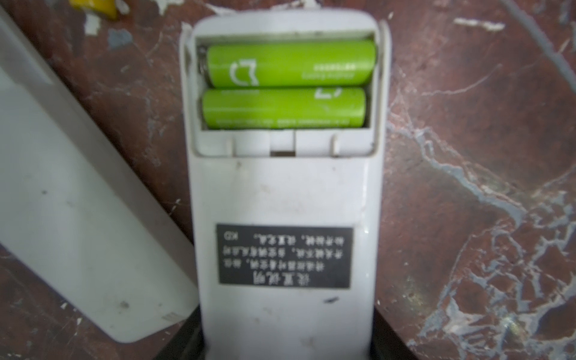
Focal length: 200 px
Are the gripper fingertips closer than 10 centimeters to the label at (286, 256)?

yes

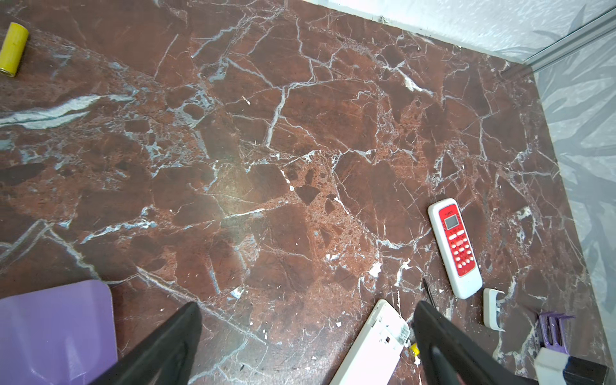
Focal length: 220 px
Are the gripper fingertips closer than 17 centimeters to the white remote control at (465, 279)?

no

